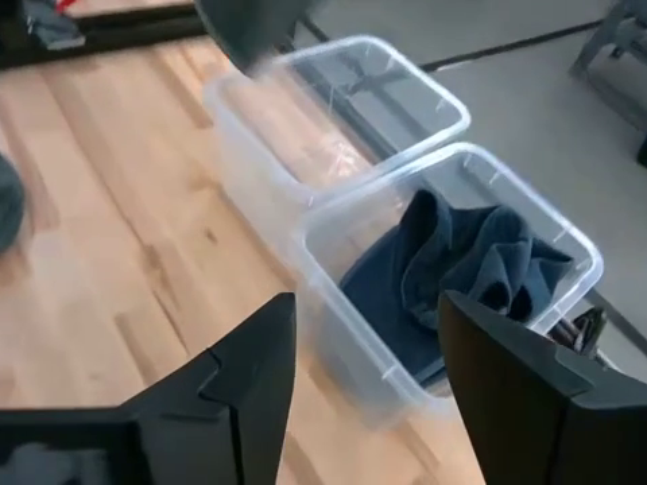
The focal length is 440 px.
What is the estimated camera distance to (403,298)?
1.400 ft

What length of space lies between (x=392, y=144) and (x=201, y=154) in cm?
25.7

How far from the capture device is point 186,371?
0.223 feet

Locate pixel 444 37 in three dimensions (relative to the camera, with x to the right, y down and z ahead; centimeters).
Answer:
(75.5, -128.5, 269.5)

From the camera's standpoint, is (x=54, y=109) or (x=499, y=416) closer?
(x=499, y=416)

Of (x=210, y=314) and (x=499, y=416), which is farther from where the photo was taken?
(x=210, y=314)

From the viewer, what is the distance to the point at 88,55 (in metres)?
0.646

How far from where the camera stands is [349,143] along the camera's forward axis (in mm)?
638

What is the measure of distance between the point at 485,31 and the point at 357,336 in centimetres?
310.7

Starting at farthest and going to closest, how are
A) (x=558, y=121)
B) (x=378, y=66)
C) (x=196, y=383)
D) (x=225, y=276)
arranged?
(x=558, y=121) > (x=378, y=66) > (x=225, y=276) > (x=196, y=383)

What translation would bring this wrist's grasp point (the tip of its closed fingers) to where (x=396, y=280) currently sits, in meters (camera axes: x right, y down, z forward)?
(0.060, 0.021, 0.329)

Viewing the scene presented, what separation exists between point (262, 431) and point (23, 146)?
0.593 meters

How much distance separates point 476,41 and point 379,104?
2.586 m

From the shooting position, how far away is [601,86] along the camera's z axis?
8.786ft

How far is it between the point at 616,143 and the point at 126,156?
264.1 cm

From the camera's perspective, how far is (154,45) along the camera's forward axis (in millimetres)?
694

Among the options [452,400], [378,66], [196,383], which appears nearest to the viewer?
[196,383]

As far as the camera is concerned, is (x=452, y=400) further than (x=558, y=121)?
No

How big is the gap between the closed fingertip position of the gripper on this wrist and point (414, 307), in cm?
31.8

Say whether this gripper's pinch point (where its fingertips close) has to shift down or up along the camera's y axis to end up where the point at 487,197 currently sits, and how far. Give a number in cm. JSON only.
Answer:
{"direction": "up", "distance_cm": 6.5}

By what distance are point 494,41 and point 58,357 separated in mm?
3088

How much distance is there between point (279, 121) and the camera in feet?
2.104

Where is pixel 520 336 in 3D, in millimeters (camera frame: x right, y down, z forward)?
(36, 17, 78)

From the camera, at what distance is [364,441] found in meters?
0.407

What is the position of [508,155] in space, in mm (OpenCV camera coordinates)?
(904, -424, 2103)

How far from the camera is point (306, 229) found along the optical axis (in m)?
0.353

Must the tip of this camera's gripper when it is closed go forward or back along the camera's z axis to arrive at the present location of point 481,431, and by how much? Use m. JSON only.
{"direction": "back", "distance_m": 0.026}
